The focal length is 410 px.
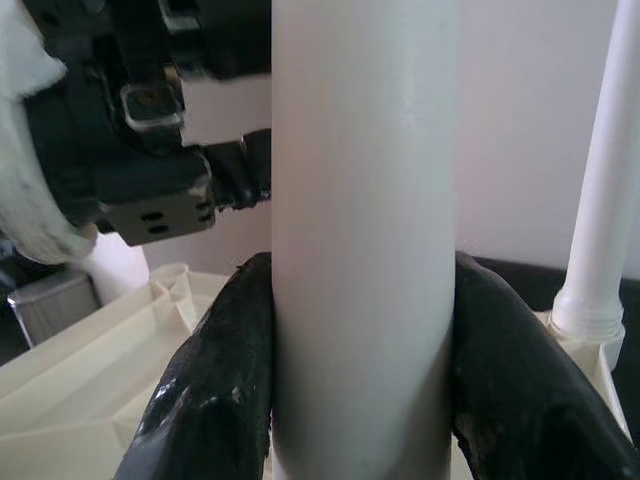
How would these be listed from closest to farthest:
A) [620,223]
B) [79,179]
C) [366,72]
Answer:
1. [366,72]
2. [79,179]
3. [620,223]

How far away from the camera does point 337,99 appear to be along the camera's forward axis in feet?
0.203

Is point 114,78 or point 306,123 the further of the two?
point 114,78

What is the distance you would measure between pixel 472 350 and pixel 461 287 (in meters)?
0.013

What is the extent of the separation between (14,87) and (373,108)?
0.272ft

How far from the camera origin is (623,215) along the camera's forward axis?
0.916 feet

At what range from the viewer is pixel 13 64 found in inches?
3.57

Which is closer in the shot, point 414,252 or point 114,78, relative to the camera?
point 414,252

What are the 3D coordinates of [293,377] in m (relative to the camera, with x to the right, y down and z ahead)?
(-0.005, 0.025, 0.069)

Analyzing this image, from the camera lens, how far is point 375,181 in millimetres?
62

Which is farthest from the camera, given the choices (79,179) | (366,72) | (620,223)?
(620,223)

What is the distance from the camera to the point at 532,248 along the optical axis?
475mm

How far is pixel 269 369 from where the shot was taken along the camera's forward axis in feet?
0.225

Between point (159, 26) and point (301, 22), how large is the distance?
48 millimetres

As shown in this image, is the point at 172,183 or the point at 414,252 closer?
the point at 414,252

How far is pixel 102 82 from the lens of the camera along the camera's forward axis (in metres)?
0.096

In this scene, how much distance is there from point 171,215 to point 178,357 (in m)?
0.055

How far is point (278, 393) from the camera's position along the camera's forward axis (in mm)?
73

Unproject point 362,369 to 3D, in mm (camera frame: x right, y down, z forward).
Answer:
(7, 21, 64)

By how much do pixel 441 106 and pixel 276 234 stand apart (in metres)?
0.034

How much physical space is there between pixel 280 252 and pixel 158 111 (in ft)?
0.170

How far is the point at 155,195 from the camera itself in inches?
3.88

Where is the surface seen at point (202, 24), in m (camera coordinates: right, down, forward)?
(-0.027, -0.048, 0.093)
